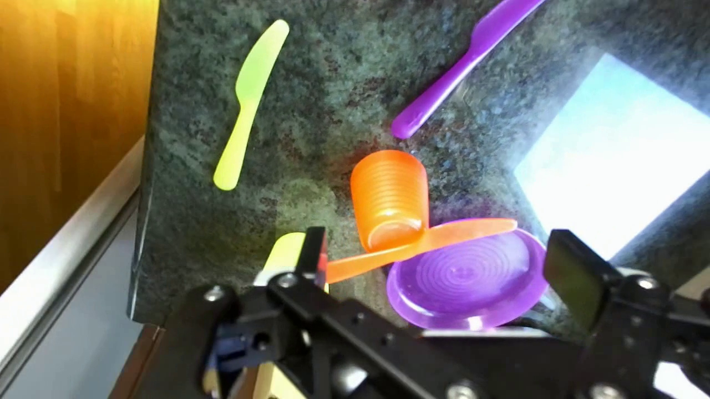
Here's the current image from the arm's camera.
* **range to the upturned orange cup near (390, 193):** 34.2 cm
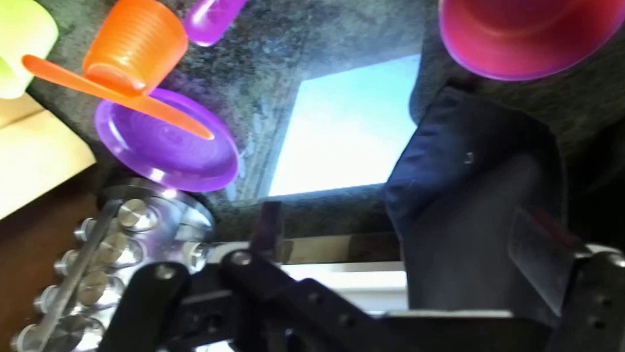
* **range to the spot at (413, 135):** 48.2 cm
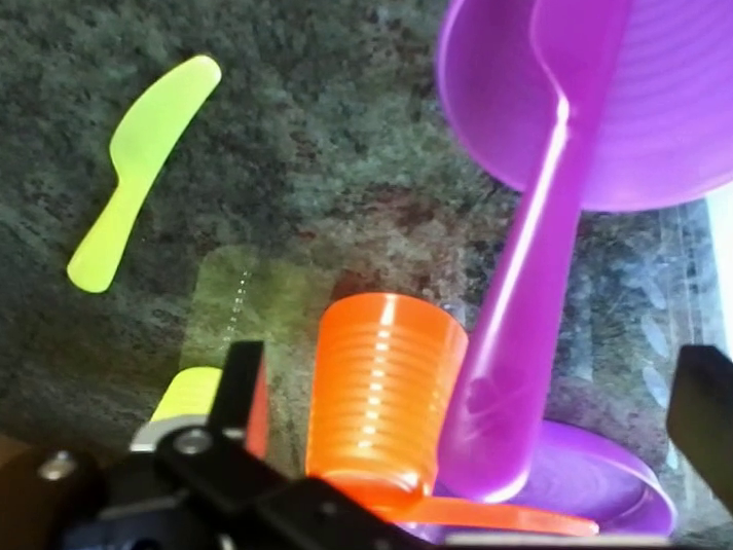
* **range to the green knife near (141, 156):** 31.4 cm
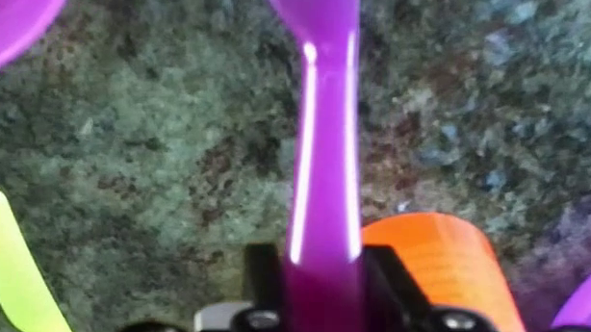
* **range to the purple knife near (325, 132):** 16.2 cm
